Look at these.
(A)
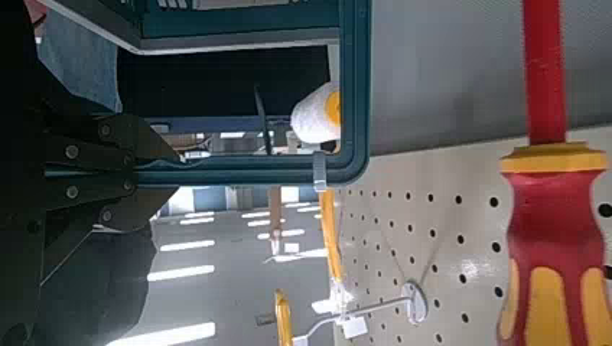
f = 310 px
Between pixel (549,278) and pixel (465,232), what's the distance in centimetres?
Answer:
14.0 cm.
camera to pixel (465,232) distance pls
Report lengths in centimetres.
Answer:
22.2 cm.
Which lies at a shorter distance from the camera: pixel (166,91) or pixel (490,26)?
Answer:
Pixel (490,26).
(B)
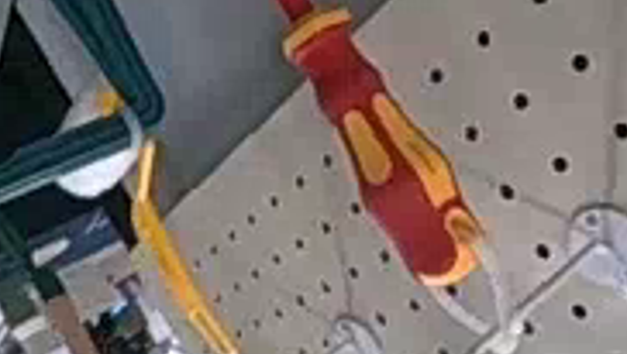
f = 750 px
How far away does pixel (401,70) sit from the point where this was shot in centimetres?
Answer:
33.5 cm.
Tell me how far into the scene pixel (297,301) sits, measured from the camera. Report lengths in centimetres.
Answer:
45.3 cm.
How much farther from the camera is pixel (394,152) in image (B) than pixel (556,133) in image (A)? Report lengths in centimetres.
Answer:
14.9 cm.
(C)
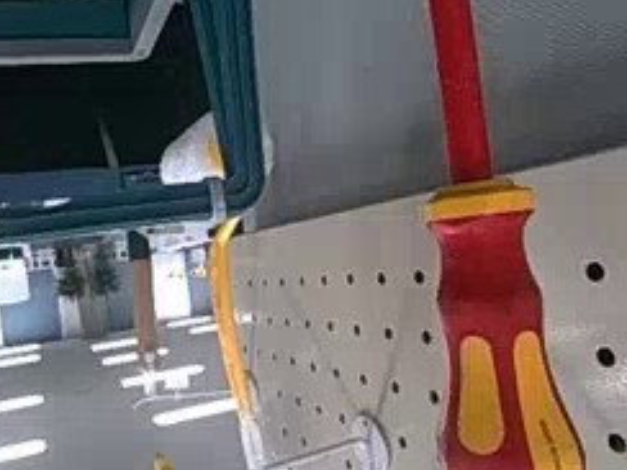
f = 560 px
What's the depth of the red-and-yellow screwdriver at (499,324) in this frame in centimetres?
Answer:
13.2 cm.
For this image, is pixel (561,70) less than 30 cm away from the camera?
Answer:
Yep.
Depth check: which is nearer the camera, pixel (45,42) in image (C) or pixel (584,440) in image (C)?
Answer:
Pixel (584,440) in image (C).
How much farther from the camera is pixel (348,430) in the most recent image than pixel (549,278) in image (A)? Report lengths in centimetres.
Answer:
25.6 cm.
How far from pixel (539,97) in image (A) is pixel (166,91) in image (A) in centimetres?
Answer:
160.6 cm.
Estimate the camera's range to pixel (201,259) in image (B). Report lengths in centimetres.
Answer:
51.7 cm.
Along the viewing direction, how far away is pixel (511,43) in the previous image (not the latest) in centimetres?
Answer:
29.3 cm.
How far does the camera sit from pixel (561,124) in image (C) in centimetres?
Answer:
24.0 cm.
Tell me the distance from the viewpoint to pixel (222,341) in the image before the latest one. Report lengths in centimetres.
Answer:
37.6 cm.
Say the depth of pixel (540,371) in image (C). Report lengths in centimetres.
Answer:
13.3 cm.
